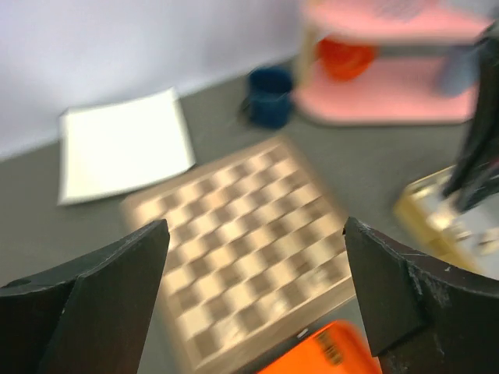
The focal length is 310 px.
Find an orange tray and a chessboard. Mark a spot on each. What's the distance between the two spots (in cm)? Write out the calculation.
Orange tray: at (335, 350), depth ≈ 37.4 cm
Chessboard: at (257, 268), depth ≈ 41.1 cm
Offset across the image ≈ 13.3 cm
Depth offset = 41.1 − 37.4 = 3.7 cm
Straight-line distance = √(offset across the image² + depth offset²) = √(13.3² + 3.7²) = 13.8 cm
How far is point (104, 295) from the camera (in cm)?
8.8
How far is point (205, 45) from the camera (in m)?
0.619
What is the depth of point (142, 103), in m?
0.599
